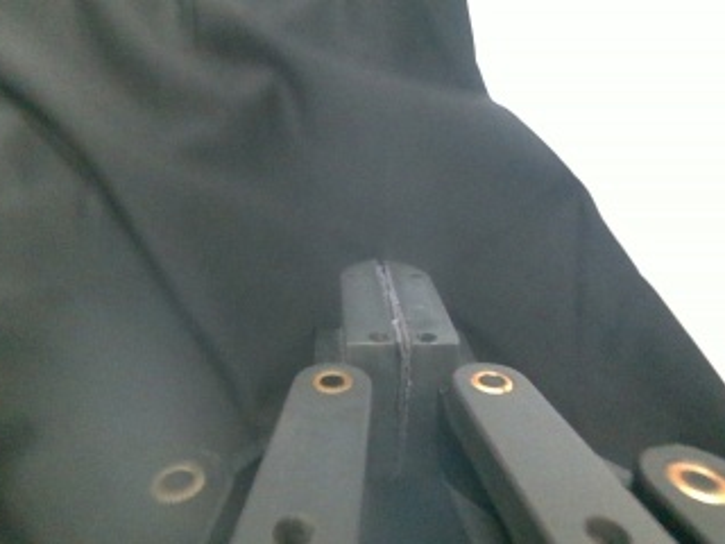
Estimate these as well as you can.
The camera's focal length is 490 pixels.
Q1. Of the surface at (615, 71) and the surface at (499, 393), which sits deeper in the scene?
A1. Farther: the surface at (615, 71)

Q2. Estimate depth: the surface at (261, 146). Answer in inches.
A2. 6.3 inches, roughly.

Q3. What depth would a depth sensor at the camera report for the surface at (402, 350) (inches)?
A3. It's about 3.2 inches away.

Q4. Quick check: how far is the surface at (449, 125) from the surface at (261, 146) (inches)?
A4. About 2.4 inches, straight-line.

